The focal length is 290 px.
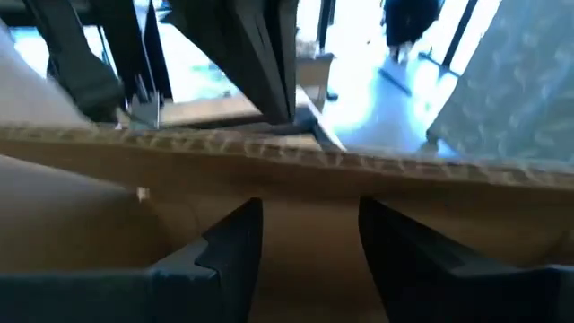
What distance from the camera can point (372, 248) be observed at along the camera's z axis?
9.3 centimetres

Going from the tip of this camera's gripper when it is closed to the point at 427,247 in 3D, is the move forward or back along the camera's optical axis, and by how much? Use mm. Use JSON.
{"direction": "back", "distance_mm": 42}

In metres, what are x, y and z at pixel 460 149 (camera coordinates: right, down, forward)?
(0.982, -0.070, 1.625)

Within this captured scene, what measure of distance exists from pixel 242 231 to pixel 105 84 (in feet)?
1.46

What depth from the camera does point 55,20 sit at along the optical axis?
349mm

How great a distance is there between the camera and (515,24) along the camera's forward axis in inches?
50.56

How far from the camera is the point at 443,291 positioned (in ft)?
0.19

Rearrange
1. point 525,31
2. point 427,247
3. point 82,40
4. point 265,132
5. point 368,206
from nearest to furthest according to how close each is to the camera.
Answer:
point 427,247 → point 368,206 → point 82,40 → point 265,132 → point 525,31

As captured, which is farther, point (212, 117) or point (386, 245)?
point (212, 117)

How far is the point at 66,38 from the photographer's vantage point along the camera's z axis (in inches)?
14.33

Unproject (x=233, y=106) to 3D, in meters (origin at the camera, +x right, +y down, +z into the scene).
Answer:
(-0.110, -0.115, 0.601)

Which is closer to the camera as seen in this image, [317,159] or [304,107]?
[317,159]

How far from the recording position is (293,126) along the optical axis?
0.56 m

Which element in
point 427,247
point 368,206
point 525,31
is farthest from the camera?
point 525,31

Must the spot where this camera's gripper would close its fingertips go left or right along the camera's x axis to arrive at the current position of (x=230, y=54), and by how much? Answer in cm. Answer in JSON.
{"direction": "left", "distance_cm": 4.1}

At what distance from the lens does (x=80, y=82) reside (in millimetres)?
385

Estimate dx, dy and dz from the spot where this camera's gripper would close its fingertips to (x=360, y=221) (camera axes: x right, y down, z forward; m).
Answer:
(0.016, 0.003, -0.005)

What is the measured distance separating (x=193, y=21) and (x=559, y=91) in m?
1.52

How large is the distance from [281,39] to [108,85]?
0.38m

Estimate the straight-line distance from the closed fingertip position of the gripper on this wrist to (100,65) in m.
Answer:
0.43

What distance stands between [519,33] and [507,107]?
320 mm

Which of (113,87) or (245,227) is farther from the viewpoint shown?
(113,87)

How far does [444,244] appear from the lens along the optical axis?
6.8 centimetres

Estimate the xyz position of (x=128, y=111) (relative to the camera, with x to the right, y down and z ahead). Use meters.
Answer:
(-0.307, -0.097, 0.558)

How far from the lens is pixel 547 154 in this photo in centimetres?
120.1

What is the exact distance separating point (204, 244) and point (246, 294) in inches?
0.82
